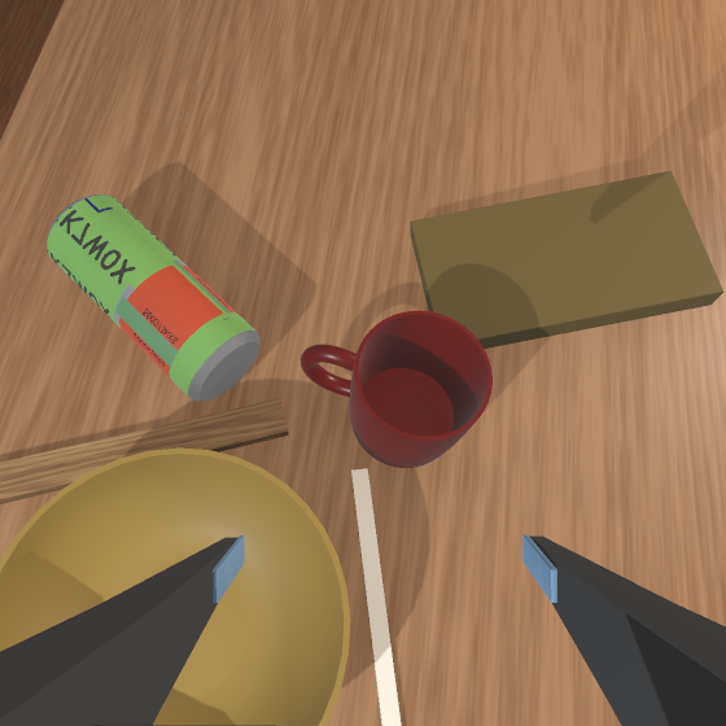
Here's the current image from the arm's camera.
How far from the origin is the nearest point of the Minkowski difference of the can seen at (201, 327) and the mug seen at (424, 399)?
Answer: around 0.03m
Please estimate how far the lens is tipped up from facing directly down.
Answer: around 24°
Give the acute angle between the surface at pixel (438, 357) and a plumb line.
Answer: around 3°
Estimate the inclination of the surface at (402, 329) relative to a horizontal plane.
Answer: around 89°
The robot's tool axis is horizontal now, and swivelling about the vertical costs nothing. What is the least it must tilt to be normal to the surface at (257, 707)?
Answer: around 54°
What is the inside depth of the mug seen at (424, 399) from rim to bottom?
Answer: around 0.07m
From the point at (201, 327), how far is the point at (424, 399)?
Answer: around 0.14m
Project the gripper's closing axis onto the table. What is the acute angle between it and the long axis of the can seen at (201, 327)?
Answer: around 43°
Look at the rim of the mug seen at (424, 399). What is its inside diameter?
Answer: around 0.07m
